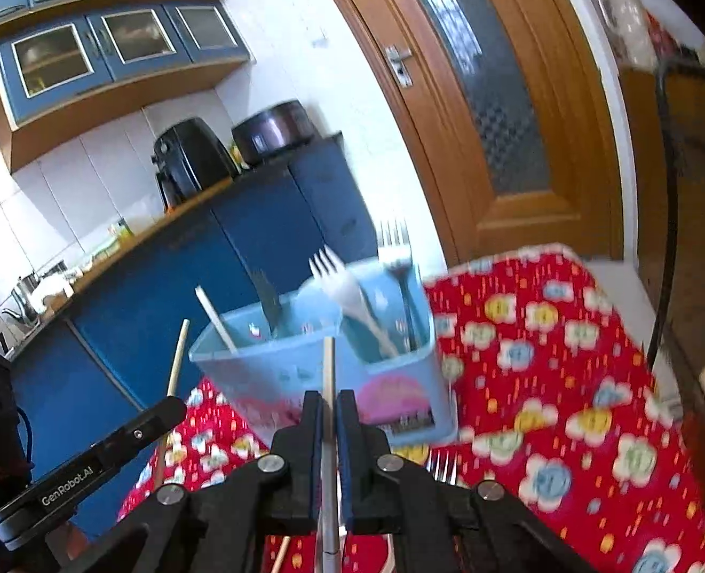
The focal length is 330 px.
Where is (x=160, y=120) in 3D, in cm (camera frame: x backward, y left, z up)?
(-112.8, 81.8, 75.6)

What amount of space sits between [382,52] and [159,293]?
1.168 metres

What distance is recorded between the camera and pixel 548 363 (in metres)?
0.260

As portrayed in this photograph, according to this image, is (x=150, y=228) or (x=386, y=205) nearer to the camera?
(x=150, y=228)

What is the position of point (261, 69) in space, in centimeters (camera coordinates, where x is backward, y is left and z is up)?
(-125.3, 39.6, 103.1)

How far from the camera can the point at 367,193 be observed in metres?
1.475

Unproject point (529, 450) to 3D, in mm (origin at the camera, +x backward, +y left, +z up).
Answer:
(-188, -129, -112)

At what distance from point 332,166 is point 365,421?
1.226 metres

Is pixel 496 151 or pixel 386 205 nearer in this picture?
pixel 496 151

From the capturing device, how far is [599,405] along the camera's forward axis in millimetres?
197

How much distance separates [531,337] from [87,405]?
2.491 ft

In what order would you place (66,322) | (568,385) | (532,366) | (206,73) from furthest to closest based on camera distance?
1. (206,73)
2. (66,322)
3. (532,366)
4. (568,385)

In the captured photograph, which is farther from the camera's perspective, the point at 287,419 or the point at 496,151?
the point at 496,151

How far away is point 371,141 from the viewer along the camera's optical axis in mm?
1315

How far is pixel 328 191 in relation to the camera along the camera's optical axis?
1.258 metres

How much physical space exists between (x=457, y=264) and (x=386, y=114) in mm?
740

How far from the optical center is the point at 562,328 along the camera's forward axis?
0.928ft

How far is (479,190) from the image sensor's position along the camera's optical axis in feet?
4.096

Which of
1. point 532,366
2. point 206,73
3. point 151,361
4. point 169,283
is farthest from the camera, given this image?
point 206,73

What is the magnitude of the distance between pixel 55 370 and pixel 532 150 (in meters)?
1.580

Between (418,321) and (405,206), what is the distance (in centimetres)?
126.9

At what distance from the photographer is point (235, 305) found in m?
0.840

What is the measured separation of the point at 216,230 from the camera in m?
0.806
